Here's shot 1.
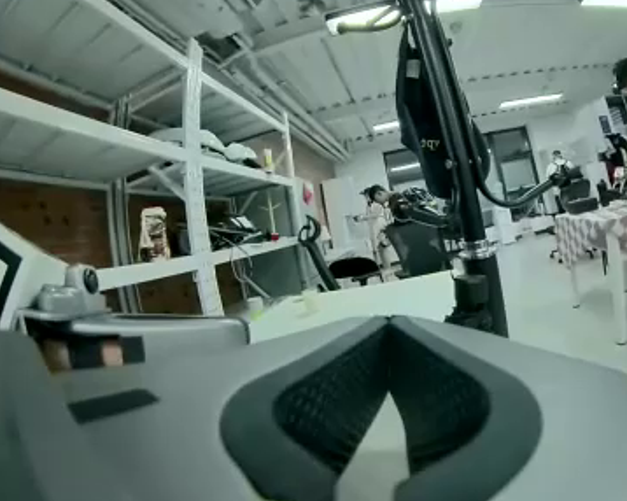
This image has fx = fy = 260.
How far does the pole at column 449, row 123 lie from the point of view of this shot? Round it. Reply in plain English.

The camera is separated from the pole at column 449, row 123 by 0.3 m.

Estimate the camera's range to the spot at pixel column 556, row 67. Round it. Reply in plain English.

The spot at pixel column 556, row 67 appears at a camera distance of 2.2 m.

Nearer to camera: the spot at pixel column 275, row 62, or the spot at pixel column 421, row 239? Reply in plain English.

Of the spot at pixel column 275, row 62 and the spot at pixel column 421, row 239, the lower depth value goes to the spot at pixel column 421, row 239.

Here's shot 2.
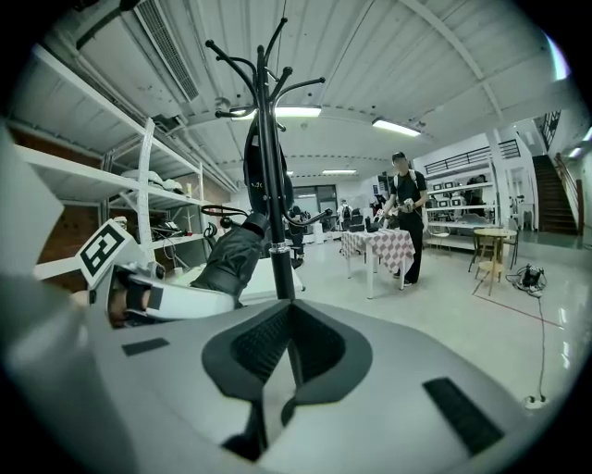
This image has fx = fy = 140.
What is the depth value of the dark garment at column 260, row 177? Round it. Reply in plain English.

The z-distance from the camera to the dark garment at column 260, row 177 is 0.3 m.

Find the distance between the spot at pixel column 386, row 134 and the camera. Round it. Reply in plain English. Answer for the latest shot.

The z-distance from the camera to the spot at pixel column 386, row 134 is 2.6 m.

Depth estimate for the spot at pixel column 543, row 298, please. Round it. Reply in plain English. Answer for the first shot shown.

The spot at pixel column 543, row 298 sits 1.8 m from the camera.

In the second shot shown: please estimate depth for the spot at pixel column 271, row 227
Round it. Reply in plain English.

The z-distance from the camera to the spot at pixel column 271, row 227 is 0.3 m.

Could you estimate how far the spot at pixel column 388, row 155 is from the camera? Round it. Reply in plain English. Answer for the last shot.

The camera sees the spot at pixel column 388, row 155 at a depth of 3.6 m.

